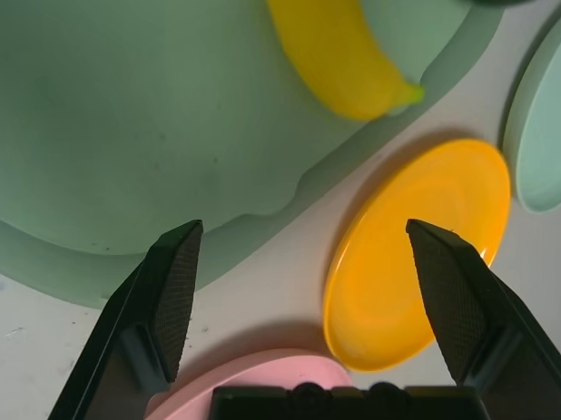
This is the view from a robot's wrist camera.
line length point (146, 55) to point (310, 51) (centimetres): 7.0
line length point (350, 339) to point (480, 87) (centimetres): 19.8
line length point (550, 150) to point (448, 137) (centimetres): 12.7
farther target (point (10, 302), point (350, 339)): point (350, 339)
